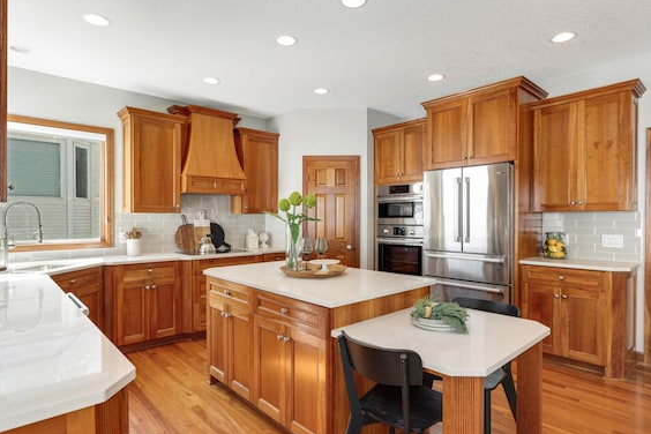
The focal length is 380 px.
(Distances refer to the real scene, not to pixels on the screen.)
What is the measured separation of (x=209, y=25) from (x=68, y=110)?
213 centimetres

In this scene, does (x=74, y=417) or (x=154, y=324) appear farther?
(x=154, y=324)

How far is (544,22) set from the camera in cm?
273

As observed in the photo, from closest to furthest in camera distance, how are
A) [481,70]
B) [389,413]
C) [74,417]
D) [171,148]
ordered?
[74,417] < [389,413] < [481,70] < [171,148]

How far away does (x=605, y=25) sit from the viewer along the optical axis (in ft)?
9.14

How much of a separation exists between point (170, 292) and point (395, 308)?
2.75 metres

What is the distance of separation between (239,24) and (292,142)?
2.35 m

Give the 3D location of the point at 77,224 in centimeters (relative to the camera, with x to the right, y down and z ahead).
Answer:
(-267, 8, 412)

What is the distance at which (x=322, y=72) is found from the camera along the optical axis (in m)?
3.74

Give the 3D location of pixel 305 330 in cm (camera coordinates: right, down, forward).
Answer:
(-11, 62, 204)

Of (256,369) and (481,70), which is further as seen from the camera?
(481,70)

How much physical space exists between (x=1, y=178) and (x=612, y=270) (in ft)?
12.7

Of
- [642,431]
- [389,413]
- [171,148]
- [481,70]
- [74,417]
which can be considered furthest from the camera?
[171,148]

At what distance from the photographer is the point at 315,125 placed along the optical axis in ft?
16.4

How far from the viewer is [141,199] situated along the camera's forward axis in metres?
4.14

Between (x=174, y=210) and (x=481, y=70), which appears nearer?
(x=481, y=70)

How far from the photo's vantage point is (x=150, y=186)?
4.22 metres

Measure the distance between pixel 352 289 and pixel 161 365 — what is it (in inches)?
90.4

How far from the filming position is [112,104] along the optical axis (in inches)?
166

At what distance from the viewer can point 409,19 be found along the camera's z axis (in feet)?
8.93

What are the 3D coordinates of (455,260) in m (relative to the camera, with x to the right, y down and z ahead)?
(1.33, 0.45, 3.87)

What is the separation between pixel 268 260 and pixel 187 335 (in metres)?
1.25

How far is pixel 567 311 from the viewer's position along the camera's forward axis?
10.8 ft
